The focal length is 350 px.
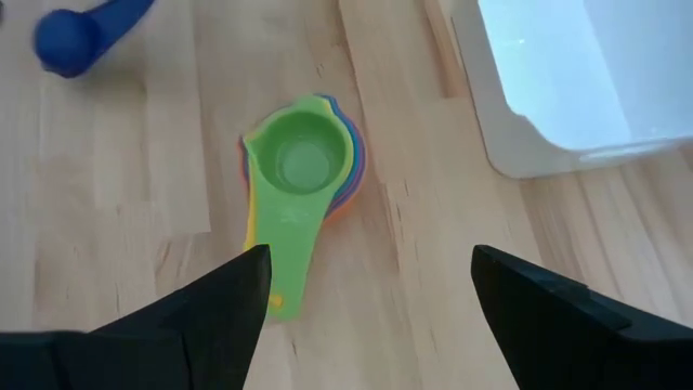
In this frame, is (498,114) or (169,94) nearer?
(498,114)

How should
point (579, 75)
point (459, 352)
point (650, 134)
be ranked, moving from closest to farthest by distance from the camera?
1. point (459, 352)
2. point (650, 134)
3. point (579, 75)

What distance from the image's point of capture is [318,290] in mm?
260

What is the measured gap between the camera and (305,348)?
0.822 feet

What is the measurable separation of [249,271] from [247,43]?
0.283 m

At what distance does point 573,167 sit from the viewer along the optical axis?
0.267m

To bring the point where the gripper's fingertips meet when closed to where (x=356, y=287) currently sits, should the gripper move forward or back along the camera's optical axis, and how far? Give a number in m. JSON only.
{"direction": "forward", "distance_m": 0.152}

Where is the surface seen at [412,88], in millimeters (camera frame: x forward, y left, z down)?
(303, -60, -95)

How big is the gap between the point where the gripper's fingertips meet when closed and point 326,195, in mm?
107

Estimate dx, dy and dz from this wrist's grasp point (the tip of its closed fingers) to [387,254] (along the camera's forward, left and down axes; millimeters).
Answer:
(158, -23, 24)

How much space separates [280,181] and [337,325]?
0.114 m

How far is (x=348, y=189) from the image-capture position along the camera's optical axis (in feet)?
0.726

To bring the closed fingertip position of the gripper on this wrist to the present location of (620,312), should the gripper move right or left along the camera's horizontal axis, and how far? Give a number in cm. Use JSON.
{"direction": "right", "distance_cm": 4.1}

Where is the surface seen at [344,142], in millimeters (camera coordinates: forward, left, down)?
(219, -1, -35)

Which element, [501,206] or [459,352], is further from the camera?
[501,206]

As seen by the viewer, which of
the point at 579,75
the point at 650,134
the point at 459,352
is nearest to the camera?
the point at 459,352

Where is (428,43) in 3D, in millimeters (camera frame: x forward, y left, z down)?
(315, -77, -139)

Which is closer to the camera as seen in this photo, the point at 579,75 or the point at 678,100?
the point at 678,100

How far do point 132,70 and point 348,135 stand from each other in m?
0.220

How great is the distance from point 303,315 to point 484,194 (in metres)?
0.169

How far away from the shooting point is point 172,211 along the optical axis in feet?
0.901

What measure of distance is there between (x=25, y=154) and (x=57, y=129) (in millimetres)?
31

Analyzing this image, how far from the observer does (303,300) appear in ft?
0.848

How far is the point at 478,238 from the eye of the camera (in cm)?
27.1

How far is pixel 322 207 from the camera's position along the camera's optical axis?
0.212 meters

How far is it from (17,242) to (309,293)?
229mm

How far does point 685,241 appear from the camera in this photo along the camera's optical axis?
0.894 feet
